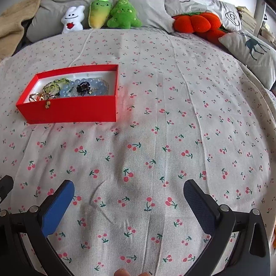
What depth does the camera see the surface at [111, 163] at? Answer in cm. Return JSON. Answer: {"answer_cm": 17.2}
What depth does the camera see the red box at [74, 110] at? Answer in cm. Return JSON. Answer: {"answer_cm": 18.0}
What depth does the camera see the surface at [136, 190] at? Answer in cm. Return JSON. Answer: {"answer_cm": 14.9}
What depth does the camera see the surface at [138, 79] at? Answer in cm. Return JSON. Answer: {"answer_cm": 26.9}
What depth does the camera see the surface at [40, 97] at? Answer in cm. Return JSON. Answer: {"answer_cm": 17.0}
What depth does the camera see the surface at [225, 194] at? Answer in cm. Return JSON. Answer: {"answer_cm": 15.4}
